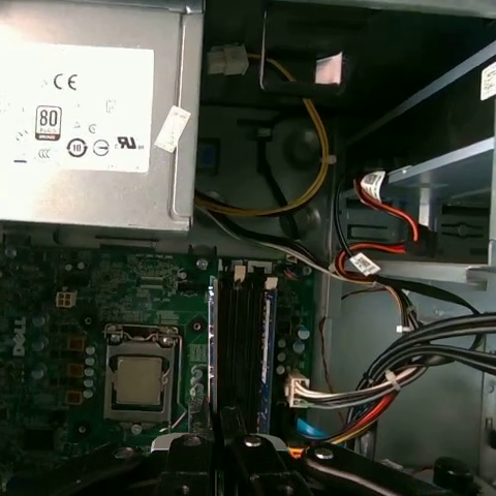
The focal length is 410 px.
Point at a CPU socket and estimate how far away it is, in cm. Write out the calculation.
Position in the image: (141, 353)
Edges: (138, 421), (143, 325)
Size in pixels = sqrt((143 - 138)^2 + (421 - 325)^2) = 96 px
Physical size ≈ 6.5 cm
Distance from the camera = focal length * physical size / size in pixels = 410 * 6.5 / 96 = 27.8 cm
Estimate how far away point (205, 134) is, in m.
0.29
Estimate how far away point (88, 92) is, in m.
0.14
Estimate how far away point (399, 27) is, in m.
0.15
